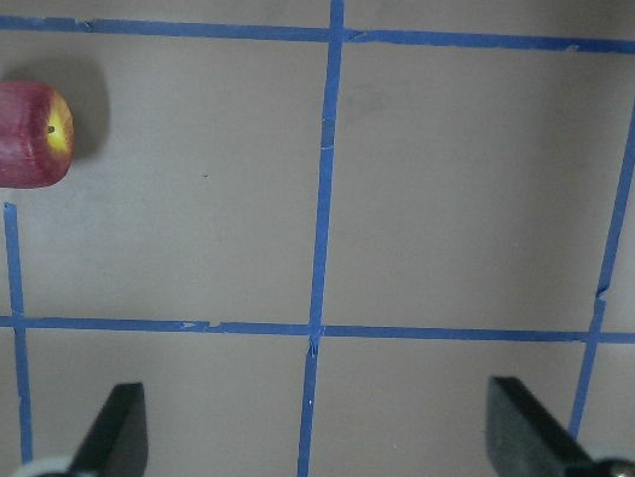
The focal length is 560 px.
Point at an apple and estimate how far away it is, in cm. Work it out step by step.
Position in the image: (9, 128)
Opposite edges: (9, 81), (9, 187)
Size in pixels = 187 - 81 = 106 px
Physical size ~ 6.9 cm
Depth = focal length * physical size / size in pixels = 560 * 6.9 / 106 = 36.5 cm
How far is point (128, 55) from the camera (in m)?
0.41
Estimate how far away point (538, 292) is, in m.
0.47
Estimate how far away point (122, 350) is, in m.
0.47
